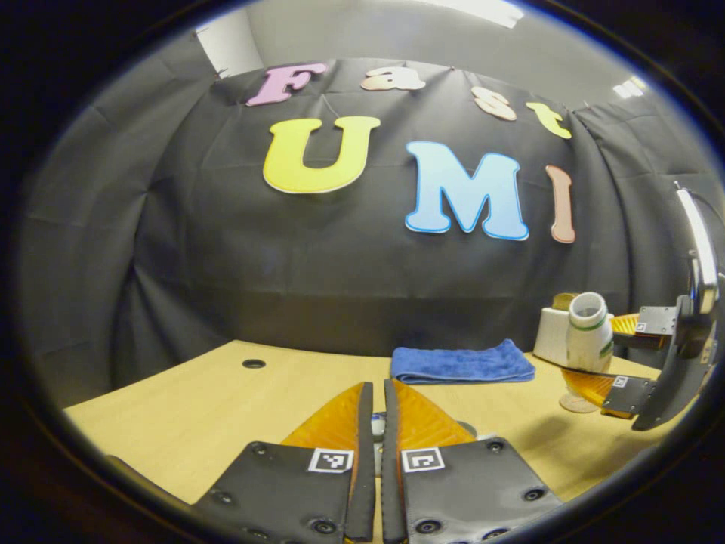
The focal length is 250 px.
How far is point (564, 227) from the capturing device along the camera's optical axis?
602mm

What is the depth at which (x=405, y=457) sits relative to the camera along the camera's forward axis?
0.057m

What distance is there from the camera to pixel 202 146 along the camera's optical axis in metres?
0.586

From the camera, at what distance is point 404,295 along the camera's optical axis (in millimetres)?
614

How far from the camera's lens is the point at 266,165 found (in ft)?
1.996

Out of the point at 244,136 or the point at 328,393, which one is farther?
the point at 244,136

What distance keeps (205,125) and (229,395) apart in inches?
38.84

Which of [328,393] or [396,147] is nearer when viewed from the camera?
[328,393]

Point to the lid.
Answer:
(377, 431)

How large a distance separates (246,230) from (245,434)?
0.553 meters

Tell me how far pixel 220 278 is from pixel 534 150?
118.3 cm

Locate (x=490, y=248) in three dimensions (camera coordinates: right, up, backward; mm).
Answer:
(359, 78, -609)

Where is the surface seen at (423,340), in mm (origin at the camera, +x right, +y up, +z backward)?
(167, -214, -626)

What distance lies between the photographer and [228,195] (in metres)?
0.593

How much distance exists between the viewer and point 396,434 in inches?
2.96

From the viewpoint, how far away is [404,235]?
0.613 metres

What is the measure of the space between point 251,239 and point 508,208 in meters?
0.747
